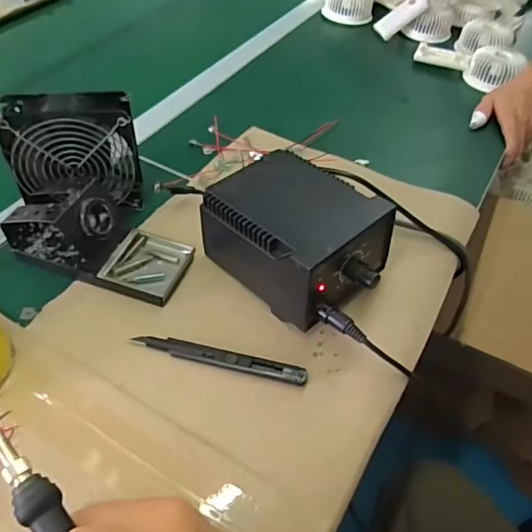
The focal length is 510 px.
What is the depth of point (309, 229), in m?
0.426
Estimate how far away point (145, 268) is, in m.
0.481
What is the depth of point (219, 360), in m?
0.422
